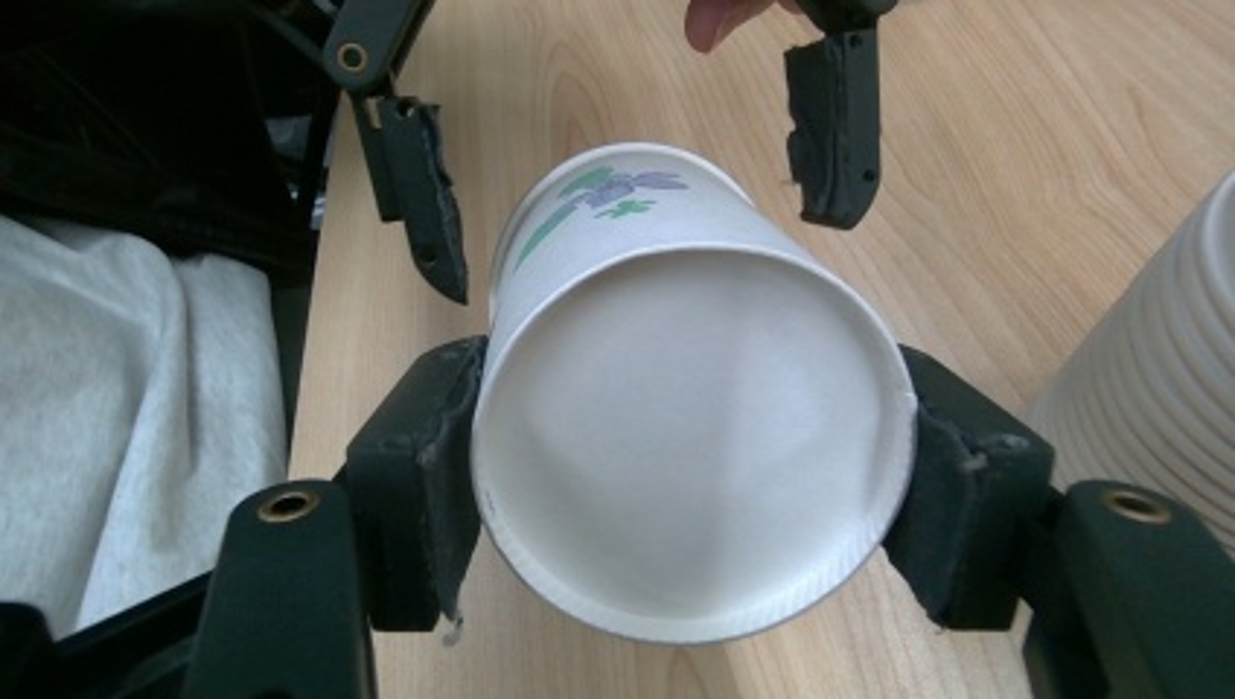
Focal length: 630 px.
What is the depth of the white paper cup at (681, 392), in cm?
7.4
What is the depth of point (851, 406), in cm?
7.6
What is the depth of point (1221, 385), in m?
0.107
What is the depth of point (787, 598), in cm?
8.0
